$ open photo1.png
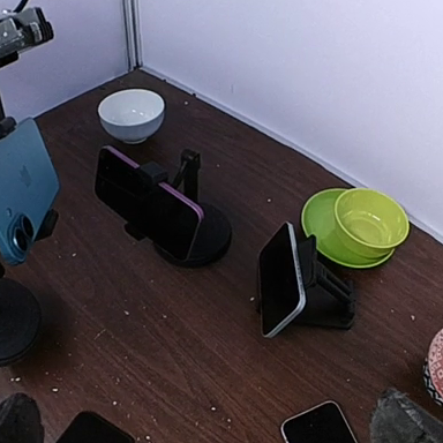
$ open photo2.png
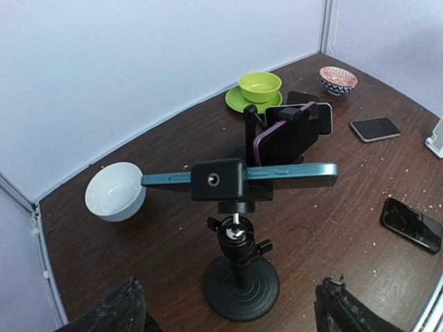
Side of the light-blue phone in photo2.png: right.
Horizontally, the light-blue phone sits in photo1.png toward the left.
